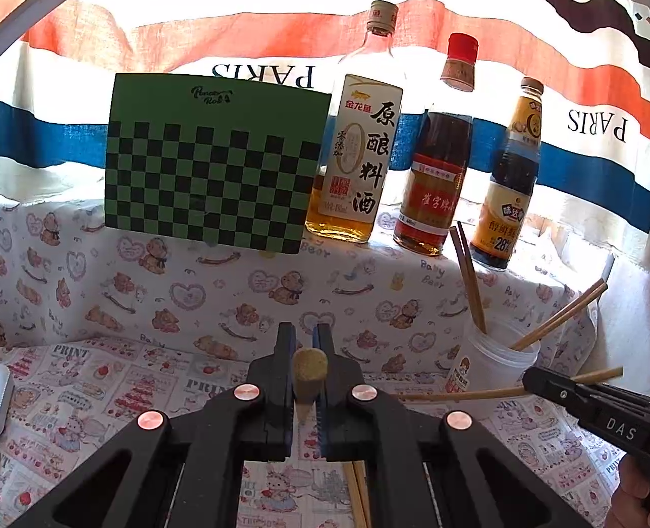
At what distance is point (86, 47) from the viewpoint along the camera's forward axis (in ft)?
0.576

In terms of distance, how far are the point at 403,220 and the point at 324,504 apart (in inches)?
11.26

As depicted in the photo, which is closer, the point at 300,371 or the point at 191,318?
the point at 300,371

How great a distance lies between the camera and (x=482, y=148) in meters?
0.322

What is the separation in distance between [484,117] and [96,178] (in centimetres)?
45.9

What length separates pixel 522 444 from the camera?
0.846 ft

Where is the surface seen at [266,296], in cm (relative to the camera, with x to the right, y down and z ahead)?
(-5.5, 3.1, 29.1)

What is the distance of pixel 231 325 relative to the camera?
29.8cm

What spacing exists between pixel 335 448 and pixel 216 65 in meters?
0.367

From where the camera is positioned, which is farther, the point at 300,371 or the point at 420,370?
the point at 420,370

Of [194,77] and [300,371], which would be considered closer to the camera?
[300,371]

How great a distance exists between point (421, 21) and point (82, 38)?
1.150 ft

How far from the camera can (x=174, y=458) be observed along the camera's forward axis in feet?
0.203

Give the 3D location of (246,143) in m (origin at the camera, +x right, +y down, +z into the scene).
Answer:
(-0.056, -0.088, 0.208)

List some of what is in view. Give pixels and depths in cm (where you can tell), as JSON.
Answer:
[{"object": "green checker board", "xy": [211, 166], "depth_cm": 21.1}, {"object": "tablecloth", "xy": [99, 369], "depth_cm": 23.6}, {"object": "dark bottle", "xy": [506, 197], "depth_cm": 31.1}, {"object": "striped curtain", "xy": [593, 127]}, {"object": "tall clear bottle", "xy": [360, 142]}]

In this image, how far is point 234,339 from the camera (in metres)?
0.306

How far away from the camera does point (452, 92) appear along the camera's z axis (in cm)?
27.9

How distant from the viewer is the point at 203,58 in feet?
0.861
